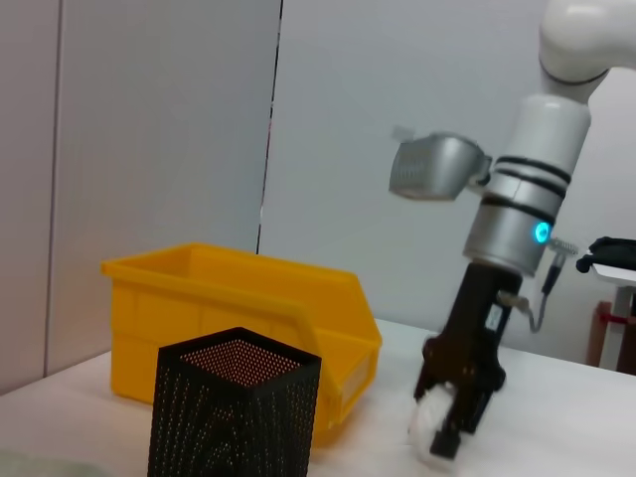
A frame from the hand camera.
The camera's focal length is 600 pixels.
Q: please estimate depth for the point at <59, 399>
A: about 51.9 cm
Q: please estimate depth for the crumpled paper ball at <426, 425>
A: about 46.0 cm
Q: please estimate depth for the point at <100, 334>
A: about 62.1 cm
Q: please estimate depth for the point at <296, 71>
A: about 87.9 cm
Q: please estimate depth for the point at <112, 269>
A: about 49.9 cm
